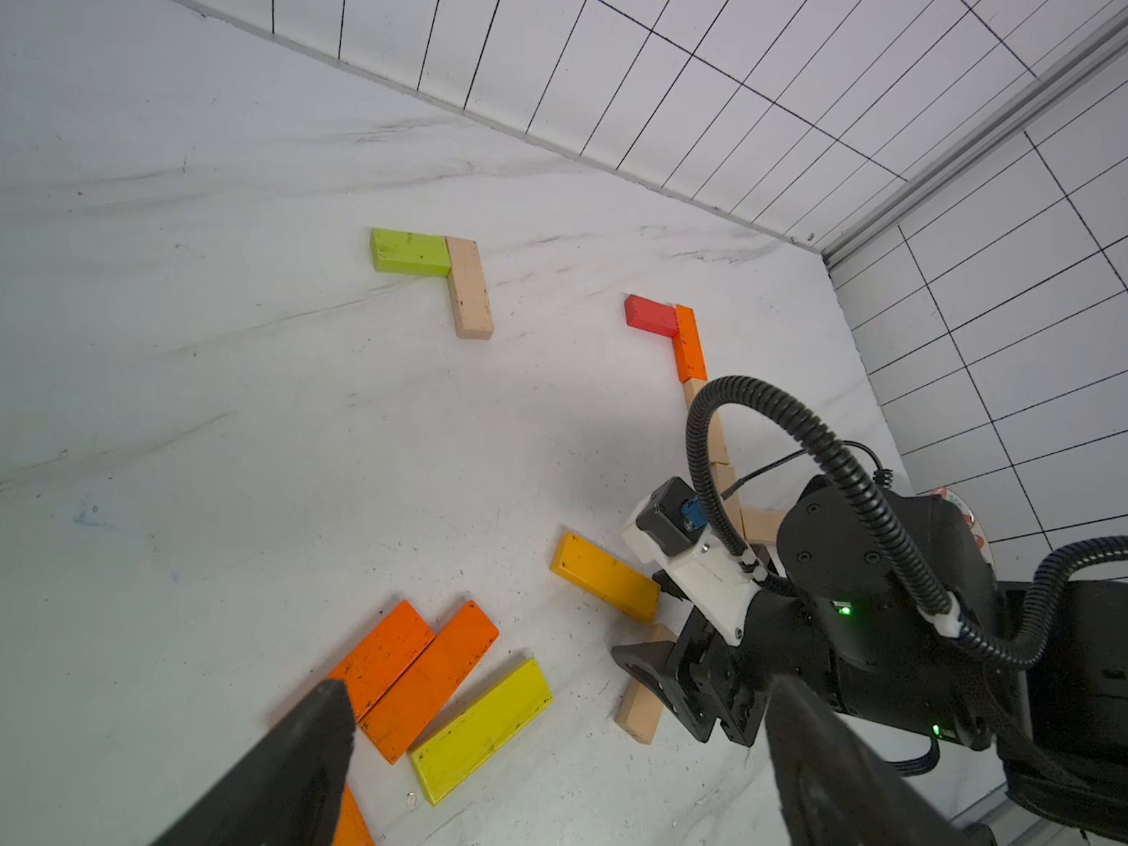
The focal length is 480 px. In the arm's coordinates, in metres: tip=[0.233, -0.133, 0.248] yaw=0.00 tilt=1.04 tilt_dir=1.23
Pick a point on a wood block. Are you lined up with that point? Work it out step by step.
Wood block: pixel (419, 695)
Spot straight below the gripper: (351, 697)
Offset right in the image ~ 0.035 m
Offset up in the image ~ 0.000 m
Image right, in the arm's axes = (cos(yaw), sin(yaw)) = (cos(0.00), sin(0.00)) = (1.000, 0.000)
Image up, in the arm's axes = (-sin(yaw), cos(yaw)) = (0.000, 1.000)
Move = offset right * image right + offset up * image up = 0.035 * (1.000, 0.000) + 0.000 * (0.000, 1.000) = (0.035, 0.000) m
Goal = tip + move = (0.233, -0.133) + (0.035, 0.000) = (0.268, -0.133) m
Distance to move = sqrt(0.035**2 + 0.000**2) = 0.035 m
Lined up (within 0.02 m)? 0.035 >= 0.02, so no
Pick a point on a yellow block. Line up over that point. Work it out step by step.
Yellow block: pixel (456, 751)
Spot straight below the gripper: (351, 697)
Offset right in the image ~ 0.061 m
Offset up in the image ~ -0.027 m
Image right, in the arm's axes = (cos(yaw), sin(yaw)) = (cos(0.00), sin(0.00)) = (1.000, 0.000)
Image up, in the arm's axes = (-sin(yaw), cos(yaw)) = (0.000, 1.000)
Move = offset right * image right + offset up * image up = 0.061 * (1.000, 0.000) + (-0.027) * (0.000, 1.000) = (0.061, -0.027) m
Goal = tip + move = (0.233, -0.133) + (0.061, -0.027) = (0.294, -0.160) m
Distance to move = sqrt(0.061**2 + (-0.027)**2) = 0.067 m
Already lined up (within 0.02 m)? 0.067 >= 0.02, so no
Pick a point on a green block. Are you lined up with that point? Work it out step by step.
Green block: pixel (409, 253)
Spot straight below the gripper: (351, 697)
Offset right in the image ~ -0.011 m (as if seen from straight overhead; perspective puts the point's pixel right of the landing spot)
Offset up in the image ~ 0.298 m
Image right, in the arm's axes = (cos(yaw), sin(yaw)) = (cos(0.00), sin(0.00)) = (1.000, 0.000)
Image up, in the arm's axes = (-sin(yaw), cos(yaw)) = (0.000, 1.000)
Move = offset right * image right + offset up * image up = -0.011 * (1.000, 0.000) + 0.298 * (0.000, 1.000) = (-0.011, 0.298) m
Goal = tip + move = (0.233, -0.133) + (-0.011, 0.298) = (0.222, 0.165) m
Distance to move = sqrt((-0.011)**2 + 0.298**2) = 0.298 m
Lined up (within 0.02 m)? 0.298 >= 0.02, so no
